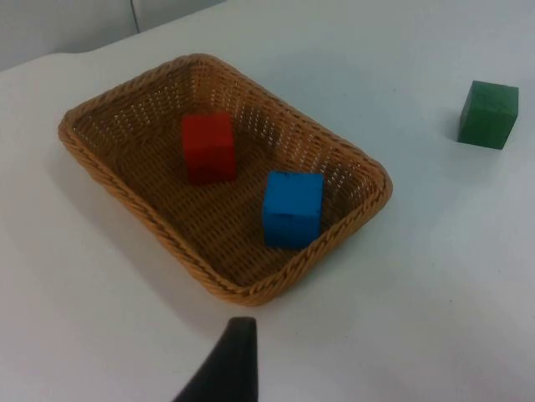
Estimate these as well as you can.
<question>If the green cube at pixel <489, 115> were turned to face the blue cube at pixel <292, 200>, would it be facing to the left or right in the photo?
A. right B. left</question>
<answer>B</answer>
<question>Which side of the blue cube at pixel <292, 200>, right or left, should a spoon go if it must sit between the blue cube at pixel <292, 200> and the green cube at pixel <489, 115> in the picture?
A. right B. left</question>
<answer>A</answer>
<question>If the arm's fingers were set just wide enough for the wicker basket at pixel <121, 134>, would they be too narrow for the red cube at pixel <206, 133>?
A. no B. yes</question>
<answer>A</answer>
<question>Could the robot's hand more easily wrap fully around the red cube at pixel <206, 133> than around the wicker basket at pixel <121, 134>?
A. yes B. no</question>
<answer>A</answer>
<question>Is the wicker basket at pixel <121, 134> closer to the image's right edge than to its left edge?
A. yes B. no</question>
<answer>B</answer>
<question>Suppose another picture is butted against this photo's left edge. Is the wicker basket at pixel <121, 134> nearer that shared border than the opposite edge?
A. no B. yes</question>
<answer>B</answer>
